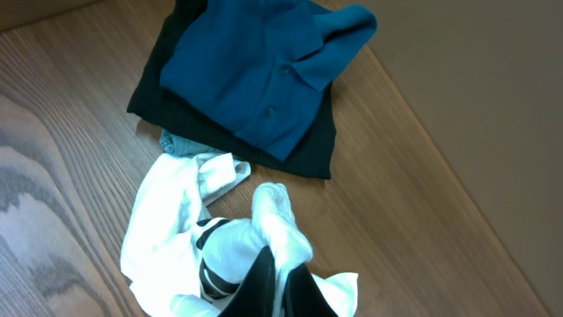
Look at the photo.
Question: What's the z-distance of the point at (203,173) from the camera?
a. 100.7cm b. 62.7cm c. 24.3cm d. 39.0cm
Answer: d.

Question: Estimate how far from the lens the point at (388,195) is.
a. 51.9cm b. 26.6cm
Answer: a.

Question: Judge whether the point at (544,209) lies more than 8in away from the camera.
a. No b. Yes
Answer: b.

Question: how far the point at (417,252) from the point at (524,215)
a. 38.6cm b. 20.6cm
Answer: b.

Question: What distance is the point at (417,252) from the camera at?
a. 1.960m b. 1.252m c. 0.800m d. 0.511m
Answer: d.

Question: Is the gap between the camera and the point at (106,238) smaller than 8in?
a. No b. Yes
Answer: a.

